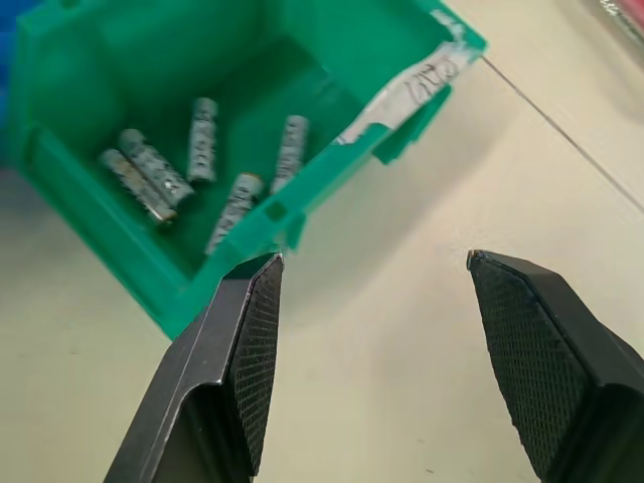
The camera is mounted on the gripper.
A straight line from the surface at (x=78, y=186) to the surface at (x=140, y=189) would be 3.6 cm long.
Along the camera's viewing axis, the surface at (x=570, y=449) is 6.2 cm out.
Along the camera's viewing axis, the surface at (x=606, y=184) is 25.4 cm out.
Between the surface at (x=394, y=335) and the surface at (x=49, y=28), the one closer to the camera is the surface at (x=49, y=28).
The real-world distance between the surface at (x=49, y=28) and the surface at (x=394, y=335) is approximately 19.8 cm.
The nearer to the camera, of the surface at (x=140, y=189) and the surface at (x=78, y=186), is the surface at (x=78, y=186).
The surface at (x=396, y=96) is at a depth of 16.3 cm.
